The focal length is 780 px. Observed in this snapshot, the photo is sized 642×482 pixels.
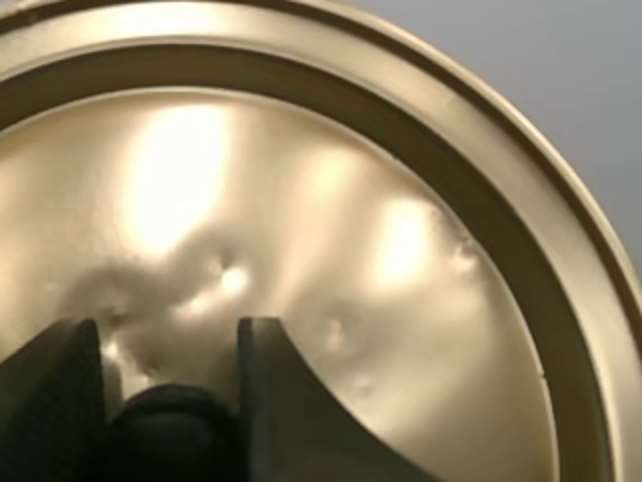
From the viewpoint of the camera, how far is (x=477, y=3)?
459 millimetres

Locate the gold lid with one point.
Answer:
(201, 157)

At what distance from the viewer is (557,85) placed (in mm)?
473

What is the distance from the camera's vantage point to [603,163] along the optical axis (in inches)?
19.12

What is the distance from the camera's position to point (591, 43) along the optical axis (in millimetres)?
465
